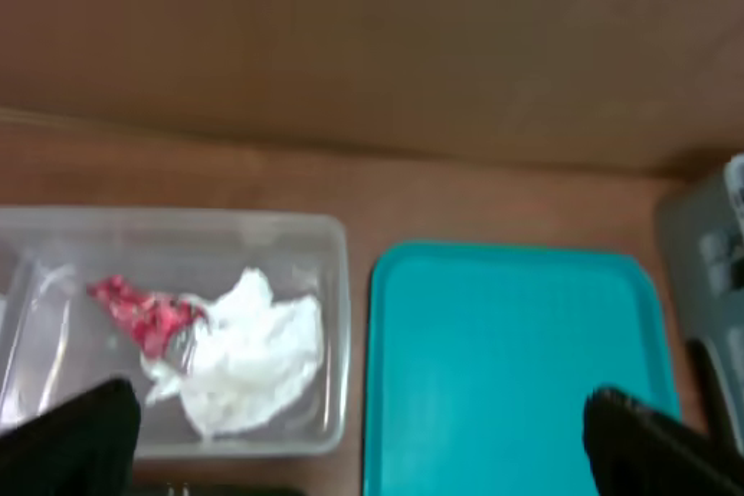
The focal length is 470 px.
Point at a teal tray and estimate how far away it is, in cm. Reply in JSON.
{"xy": [511, 325], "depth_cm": 48.1}
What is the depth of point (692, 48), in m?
0.383
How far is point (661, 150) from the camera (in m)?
0.521
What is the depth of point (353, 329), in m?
0.467
